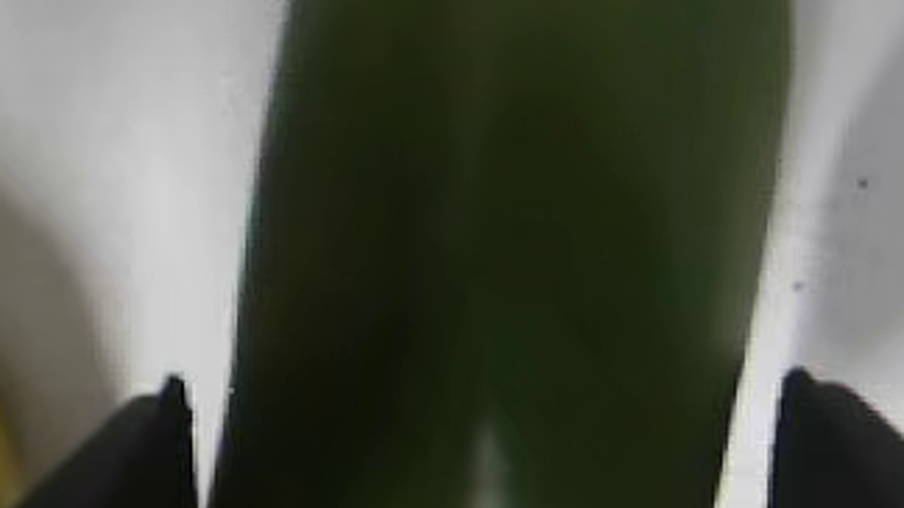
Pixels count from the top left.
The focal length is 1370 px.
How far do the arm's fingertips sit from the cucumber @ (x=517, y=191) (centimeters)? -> The gap is 3.6 centimeters.
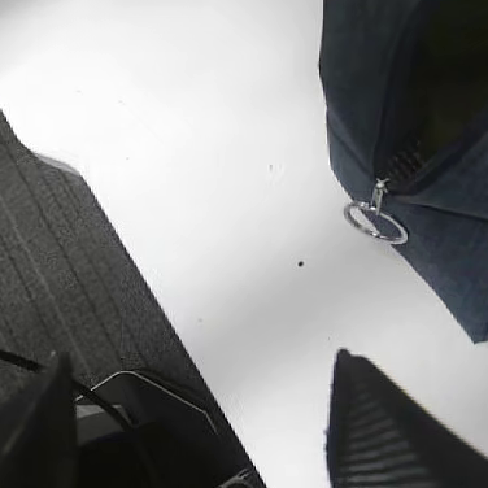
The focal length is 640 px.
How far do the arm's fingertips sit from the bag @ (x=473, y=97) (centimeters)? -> The gap is 26.5 centimeters.
